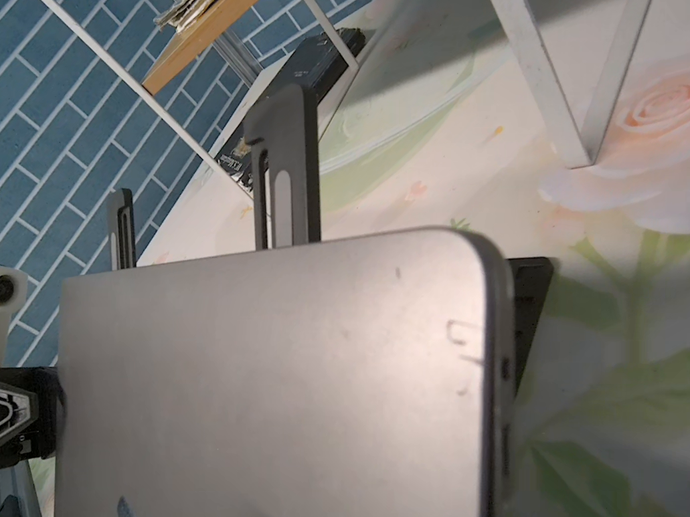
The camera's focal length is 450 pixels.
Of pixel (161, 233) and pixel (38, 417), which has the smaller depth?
pixel (38, 417)
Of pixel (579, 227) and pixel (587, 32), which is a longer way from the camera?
pixel (587, 32)
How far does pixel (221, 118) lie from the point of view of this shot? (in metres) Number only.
0.877
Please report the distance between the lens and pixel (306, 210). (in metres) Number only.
0.120
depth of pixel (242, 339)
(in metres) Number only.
0.115
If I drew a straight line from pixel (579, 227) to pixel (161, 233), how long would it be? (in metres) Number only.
0.621
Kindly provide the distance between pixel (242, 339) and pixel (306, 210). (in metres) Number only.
0.036
